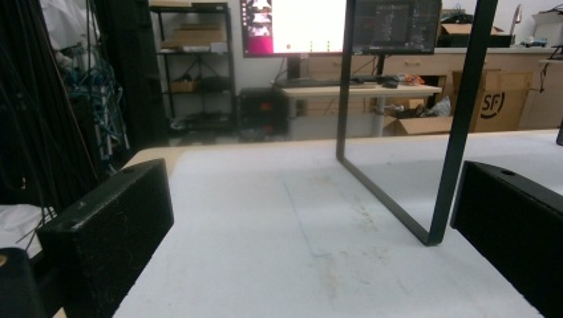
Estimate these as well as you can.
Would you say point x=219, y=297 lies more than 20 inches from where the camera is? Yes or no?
No.
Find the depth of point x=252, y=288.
7.1 inches.
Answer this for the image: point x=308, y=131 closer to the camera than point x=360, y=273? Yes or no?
No.
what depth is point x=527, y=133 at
20.4 inches.
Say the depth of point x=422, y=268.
7.7 inches.
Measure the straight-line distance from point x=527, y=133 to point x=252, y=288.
23.2 inches.
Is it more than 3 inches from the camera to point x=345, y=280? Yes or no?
Yes.
